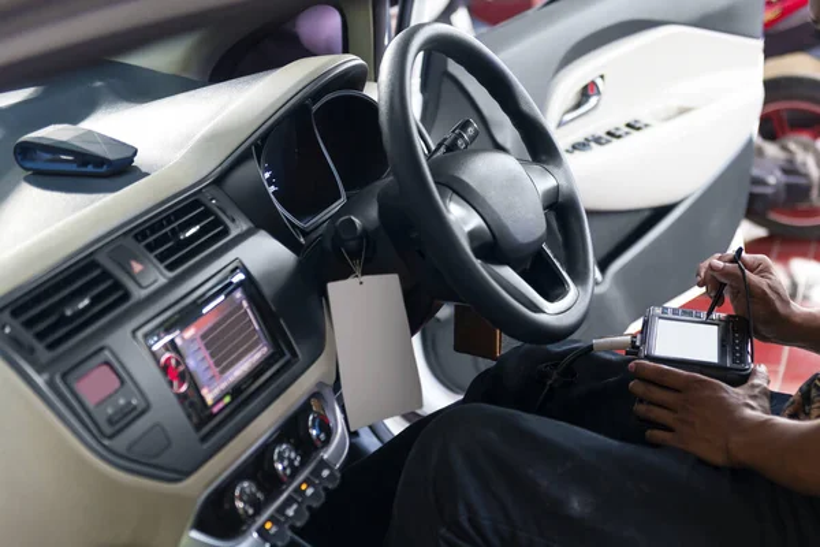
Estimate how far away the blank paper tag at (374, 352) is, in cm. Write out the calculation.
Edge pixels: (359, 276), (386, 419)
Real size ~ 16.2 cm
Size in the image = sqrt((386 - 359)**2 + (419 - 276)**2) = 146 px
Focal length ~ 940 px
Depth = focal length * real size / size in the image = 940 * 16.2 / 146 = 104.3 cm
